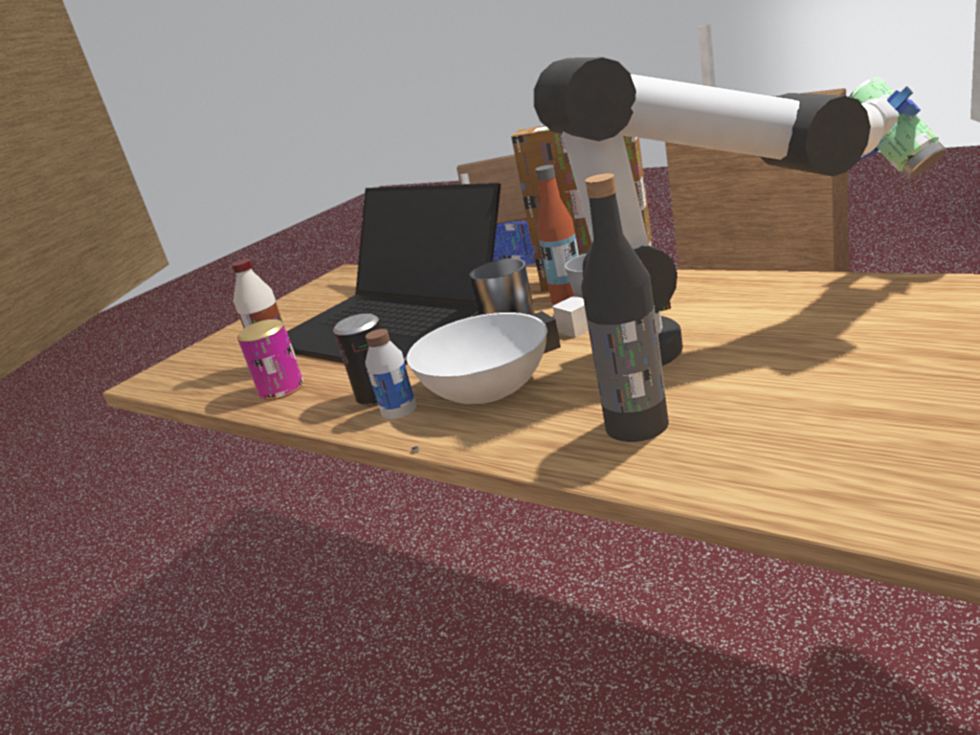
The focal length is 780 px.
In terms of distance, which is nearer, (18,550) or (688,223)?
(688,223)

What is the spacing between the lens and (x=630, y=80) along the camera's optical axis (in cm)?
90.7

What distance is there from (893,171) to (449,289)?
3892mm

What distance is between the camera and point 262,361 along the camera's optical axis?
1196 millimetres

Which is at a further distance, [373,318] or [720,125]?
[373,318]

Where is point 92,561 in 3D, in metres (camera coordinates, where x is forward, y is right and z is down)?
(2.487, -1.274, 0.621)

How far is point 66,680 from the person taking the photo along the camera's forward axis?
2.000 meters

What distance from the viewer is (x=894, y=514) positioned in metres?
0.703

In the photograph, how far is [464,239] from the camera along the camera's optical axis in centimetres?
140.1

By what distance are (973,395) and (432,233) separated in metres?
0.925

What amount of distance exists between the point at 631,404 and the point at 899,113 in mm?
563

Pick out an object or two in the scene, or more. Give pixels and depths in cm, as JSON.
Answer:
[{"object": "cube", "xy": [570, 317], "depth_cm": 118.6}, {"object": "bottle", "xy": [621, 324], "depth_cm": 83.7}]

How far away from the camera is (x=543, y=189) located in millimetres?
1257

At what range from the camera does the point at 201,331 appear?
4.418 m

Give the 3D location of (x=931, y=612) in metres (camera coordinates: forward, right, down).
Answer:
(1.625, 0.924, 0.512)

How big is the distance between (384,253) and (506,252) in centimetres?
257.9

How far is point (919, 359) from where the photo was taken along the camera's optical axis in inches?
36.67

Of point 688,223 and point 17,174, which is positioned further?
point 17,174
